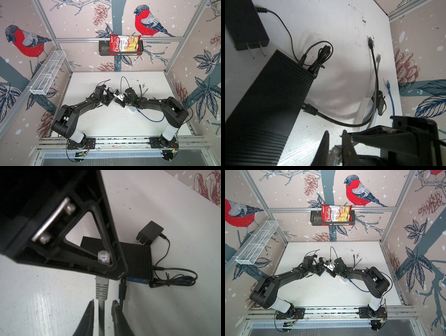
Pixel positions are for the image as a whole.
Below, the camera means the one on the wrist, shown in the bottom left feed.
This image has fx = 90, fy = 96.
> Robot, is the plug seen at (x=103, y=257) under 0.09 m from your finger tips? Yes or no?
yes
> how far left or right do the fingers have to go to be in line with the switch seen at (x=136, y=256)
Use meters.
right by 0.065 m
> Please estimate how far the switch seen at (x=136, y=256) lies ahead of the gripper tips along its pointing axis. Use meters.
around 0.092 m
